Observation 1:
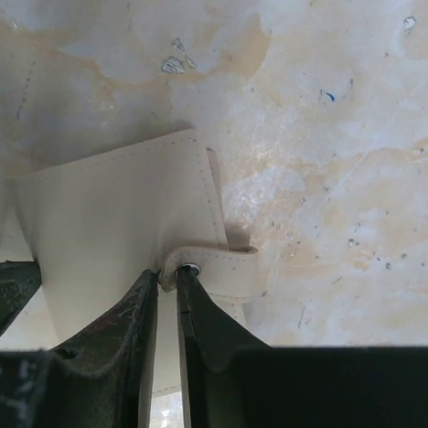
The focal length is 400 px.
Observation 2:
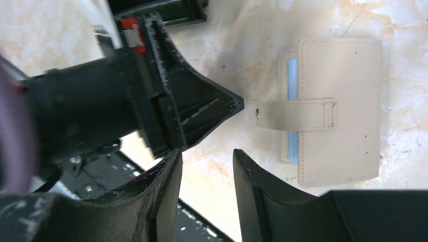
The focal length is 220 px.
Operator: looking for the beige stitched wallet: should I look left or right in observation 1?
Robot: left
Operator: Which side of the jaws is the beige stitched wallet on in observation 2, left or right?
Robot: right
